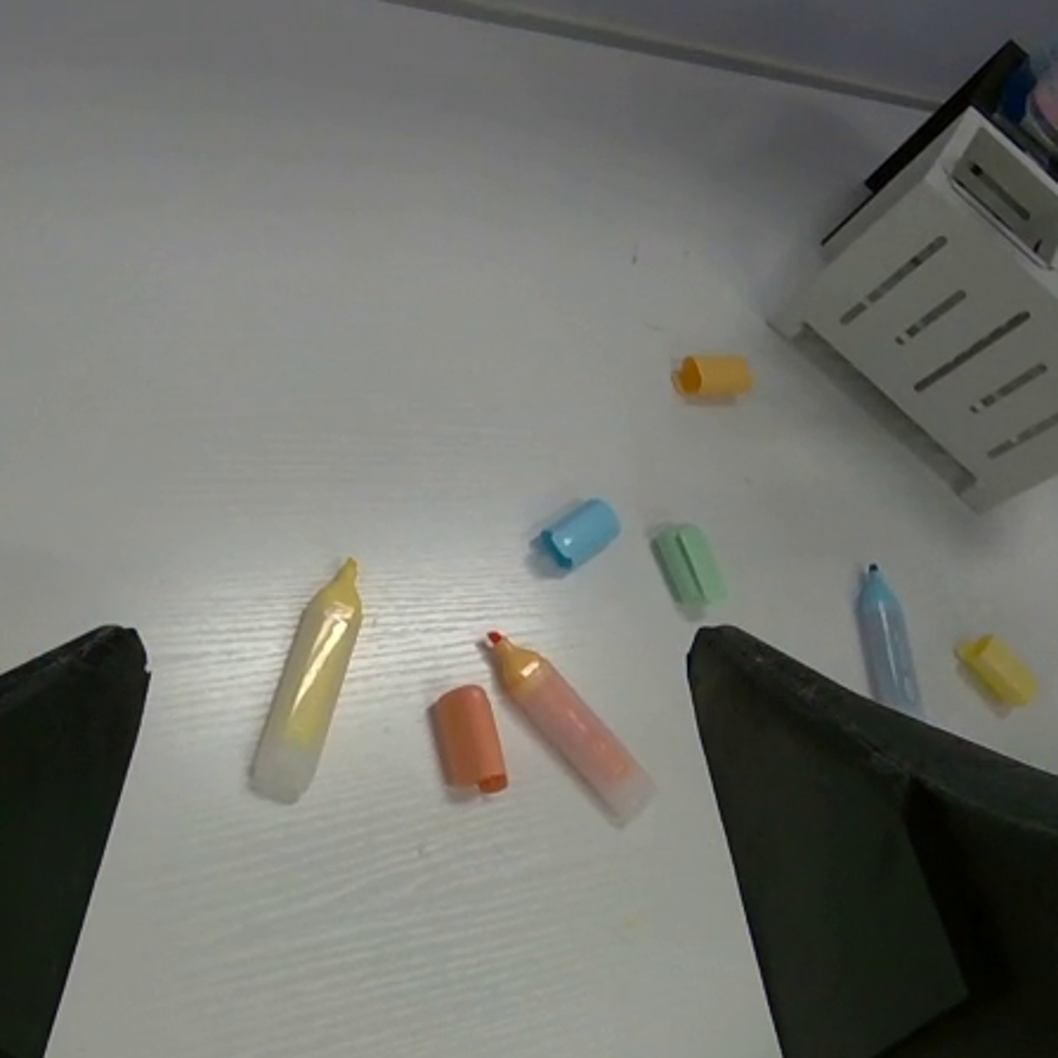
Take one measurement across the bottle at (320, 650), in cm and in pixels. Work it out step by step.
Real size ≈ 10.4 cm
Endpoints: (274, 800), (349, 561)
Size in the image = sqrt((349 - 274)^2 + (800 - 561)^2) = 250 px
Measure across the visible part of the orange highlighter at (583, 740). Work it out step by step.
Real size ≈ 10.2 cm
Endpoints: (493, 634), (641, 809)
Size in the image = sqrt((641 - 493)^2 + (809 - 634)^2) = 229 px
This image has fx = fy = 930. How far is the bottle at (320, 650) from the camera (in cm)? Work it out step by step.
Distance from the camera = focal length * real size / size in the image = 930 * 10.4 / 250 = 38.7 cm
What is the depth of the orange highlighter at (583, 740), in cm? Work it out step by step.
Distance from the camera = focal length * real size / size in the image = 930 * 10.2 / 229 = 41.4 cm
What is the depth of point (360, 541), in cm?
41.5
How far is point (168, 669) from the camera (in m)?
0.36
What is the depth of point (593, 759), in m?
0.41
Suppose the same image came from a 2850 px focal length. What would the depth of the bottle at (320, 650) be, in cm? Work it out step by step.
Distance from the camera = focal length * real size / size in the image = 2850 * 10.4 / 250 = 118.6 cm
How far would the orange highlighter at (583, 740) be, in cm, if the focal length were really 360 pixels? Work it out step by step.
Distance from the camera = focal length * real size / size in the image = 360 * 10.2 / 229 = 16.0 cm
